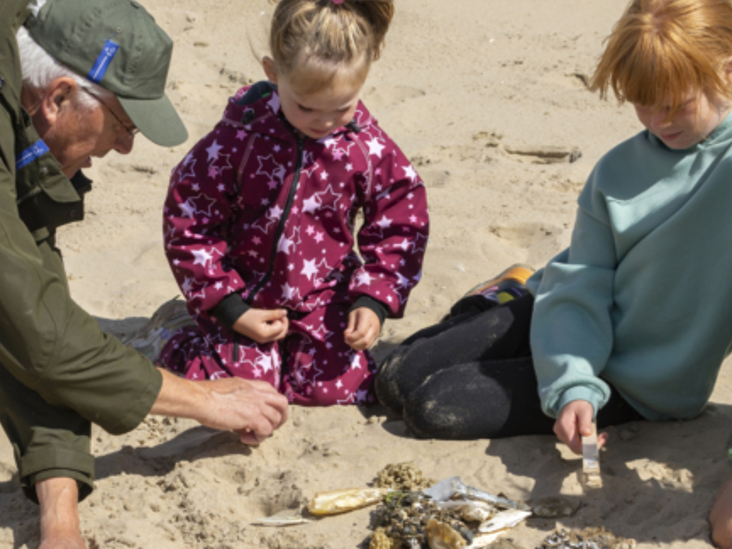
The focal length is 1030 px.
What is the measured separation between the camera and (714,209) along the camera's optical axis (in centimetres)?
271

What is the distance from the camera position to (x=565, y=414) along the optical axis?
8.76 feet

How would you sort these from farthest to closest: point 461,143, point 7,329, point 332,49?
point 461,143 > point 332,49 > point 7,329

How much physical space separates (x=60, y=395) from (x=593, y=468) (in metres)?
1.30

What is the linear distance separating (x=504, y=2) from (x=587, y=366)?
4.85m

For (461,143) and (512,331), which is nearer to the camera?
(512,331)

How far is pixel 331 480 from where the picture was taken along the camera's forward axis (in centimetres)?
274

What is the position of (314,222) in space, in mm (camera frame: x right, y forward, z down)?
(-158, 3157, -157)

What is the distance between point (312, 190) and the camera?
3102 millimetres

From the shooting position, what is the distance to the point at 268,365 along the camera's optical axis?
320 cm

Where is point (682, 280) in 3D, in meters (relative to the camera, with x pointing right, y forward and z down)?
(0.86, 2.80, 0.02)

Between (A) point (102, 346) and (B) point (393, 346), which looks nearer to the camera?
(A) point (102, 346)

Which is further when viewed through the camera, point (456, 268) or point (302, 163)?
point (456, 268)

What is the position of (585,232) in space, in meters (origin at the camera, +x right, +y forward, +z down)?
(0.63, 2.97, -0.12)

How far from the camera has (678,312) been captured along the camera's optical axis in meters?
2.82

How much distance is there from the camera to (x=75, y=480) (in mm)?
2587

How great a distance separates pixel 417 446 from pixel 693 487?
75cm

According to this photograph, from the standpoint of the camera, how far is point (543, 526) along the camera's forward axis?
8.21 ft

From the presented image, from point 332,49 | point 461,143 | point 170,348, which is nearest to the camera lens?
point 332,49

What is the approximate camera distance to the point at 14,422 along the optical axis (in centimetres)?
267

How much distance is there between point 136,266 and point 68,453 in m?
1.67

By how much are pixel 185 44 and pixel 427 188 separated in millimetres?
2426

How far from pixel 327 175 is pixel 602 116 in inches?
101
